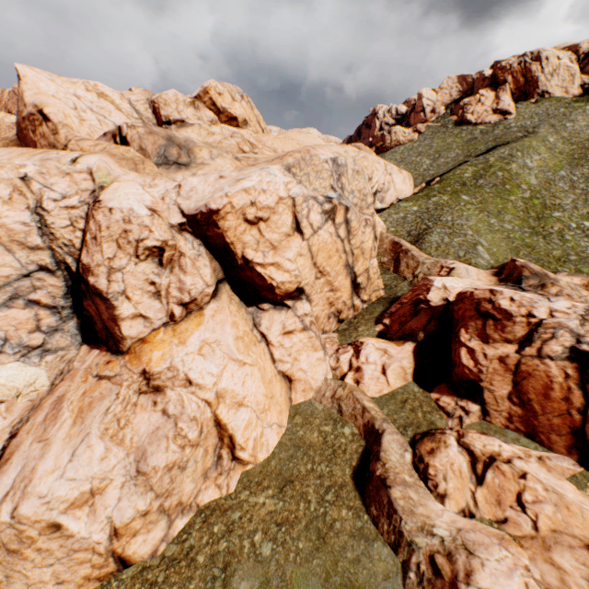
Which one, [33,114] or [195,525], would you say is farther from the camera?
[33,114]

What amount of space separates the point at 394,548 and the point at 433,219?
36.9 meters

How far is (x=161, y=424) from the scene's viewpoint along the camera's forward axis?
51.9 feet

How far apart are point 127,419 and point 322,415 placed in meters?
11.9

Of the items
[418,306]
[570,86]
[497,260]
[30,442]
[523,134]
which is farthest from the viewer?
[570,86]

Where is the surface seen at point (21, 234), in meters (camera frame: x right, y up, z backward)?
(-18.81, 4.15, -20.30)

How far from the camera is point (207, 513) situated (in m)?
15.4

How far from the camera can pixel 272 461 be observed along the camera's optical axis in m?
17.6

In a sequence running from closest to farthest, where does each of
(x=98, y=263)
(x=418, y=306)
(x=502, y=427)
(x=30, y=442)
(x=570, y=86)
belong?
(x=30, y=442)
(x=502, y=427)
(x=98, y=263)
(x=418, y=306)
(x=570, y=86)

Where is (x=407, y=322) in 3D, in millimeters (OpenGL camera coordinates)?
(9702, -2416, -25344)

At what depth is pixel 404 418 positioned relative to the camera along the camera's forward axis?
62.8 ft

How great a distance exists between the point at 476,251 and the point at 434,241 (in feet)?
15.1

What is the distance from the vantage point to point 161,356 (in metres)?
18.0

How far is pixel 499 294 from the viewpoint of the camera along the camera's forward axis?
20031 millimetres

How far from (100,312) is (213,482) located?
13.2 m

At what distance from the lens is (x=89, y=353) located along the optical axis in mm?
22062

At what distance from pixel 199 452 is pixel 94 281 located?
12865mm

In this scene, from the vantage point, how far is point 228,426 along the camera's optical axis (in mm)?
17609

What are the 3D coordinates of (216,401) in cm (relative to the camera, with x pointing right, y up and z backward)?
(-466, -642, -1764)

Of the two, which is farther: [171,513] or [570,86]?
[570,86]

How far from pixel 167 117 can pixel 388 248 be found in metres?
32.1

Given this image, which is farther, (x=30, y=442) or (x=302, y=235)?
(x=302, y=235)

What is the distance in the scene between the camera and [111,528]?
1341cm
